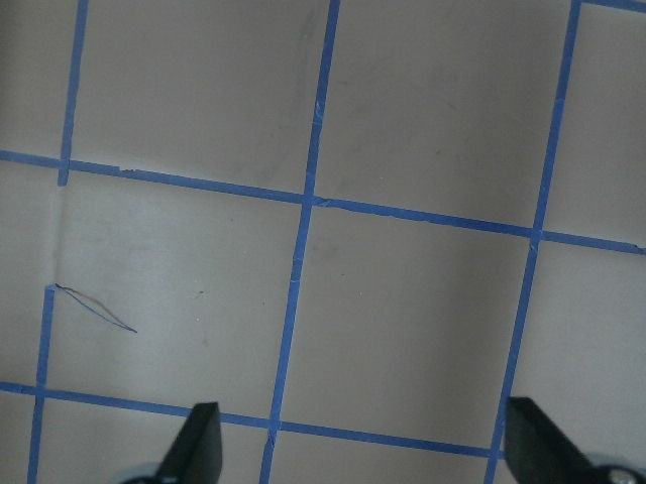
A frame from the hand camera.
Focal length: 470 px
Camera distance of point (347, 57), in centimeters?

Roughly 46.5 centimeters from the viewpoint.

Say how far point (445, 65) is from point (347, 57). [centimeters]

Roughly 9.8 centimeters.

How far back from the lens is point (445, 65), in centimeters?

About 46.7 centimeters from the camera.

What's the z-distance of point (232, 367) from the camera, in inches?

Its depth is about 19.3 inches.

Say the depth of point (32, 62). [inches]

Roughly 18.1 inches from the viewpoint.

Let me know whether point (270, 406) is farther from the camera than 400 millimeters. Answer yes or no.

yes

